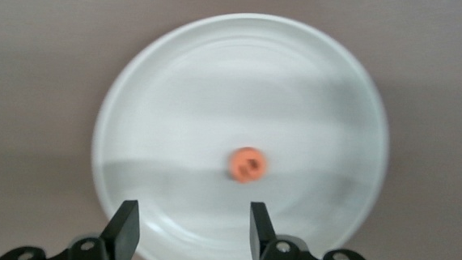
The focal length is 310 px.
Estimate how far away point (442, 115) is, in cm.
24.1
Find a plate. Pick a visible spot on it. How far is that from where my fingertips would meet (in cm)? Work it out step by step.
Where the fingertips would meet: pixel (195, 218), depth ≈ 16.4 cm
Plate: pixel (227, 83), depth ≈ 22.1 cm
Forward = object depth − fingertip depth = 22.1 − 16.4 = 5.7 cm
Right of the fingertips ≈ 1.9 cm
Down from the fingertips ≈ -7.5 cm
Straight-line distance = √(forward² + right² + down²) = √(5.7² + 1.9² + (-7.5)²) = 9.6 cm
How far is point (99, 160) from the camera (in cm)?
21.1
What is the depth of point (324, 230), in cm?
23.9
